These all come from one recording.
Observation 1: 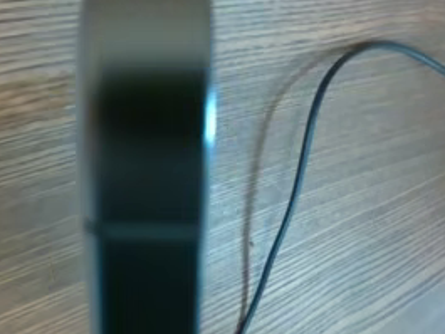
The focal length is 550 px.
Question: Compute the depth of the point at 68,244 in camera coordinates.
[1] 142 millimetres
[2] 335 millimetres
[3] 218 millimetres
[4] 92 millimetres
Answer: [3]

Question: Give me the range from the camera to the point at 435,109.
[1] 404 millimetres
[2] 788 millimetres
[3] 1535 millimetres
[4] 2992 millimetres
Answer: [1]

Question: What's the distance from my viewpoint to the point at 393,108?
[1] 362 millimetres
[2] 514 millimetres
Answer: [1]

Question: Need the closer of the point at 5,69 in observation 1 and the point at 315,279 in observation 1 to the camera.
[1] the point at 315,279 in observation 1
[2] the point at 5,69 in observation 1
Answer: [2]

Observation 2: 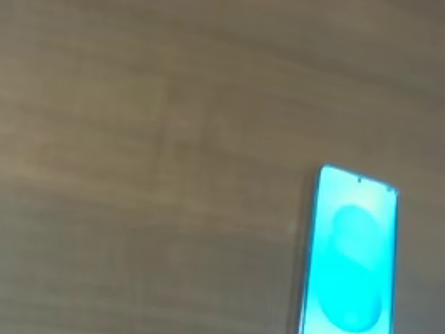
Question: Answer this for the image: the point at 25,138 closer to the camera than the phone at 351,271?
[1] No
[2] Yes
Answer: [2]

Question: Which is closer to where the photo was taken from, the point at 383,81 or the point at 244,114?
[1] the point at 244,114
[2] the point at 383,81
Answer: [1]

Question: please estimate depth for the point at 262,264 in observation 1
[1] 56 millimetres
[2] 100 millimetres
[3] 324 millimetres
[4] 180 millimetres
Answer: [3]

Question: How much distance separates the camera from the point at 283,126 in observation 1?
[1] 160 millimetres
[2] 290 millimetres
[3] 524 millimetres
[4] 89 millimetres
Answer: [2]

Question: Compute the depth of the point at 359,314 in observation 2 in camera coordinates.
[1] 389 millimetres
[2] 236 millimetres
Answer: [1]

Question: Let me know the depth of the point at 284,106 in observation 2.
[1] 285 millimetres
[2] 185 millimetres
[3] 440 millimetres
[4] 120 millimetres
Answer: [3]

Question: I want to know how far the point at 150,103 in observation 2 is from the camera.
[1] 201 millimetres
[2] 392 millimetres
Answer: [2]

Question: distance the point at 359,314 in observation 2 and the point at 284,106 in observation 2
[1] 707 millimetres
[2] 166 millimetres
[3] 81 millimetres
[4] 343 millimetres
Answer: [2]

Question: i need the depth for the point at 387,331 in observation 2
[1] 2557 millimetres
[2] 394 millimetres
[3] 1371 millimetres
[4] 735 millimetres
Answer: [2]

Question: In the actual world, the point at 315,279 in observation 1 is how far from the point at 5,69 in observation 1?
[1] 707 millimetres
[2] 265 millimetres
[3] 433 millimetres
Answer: [2]

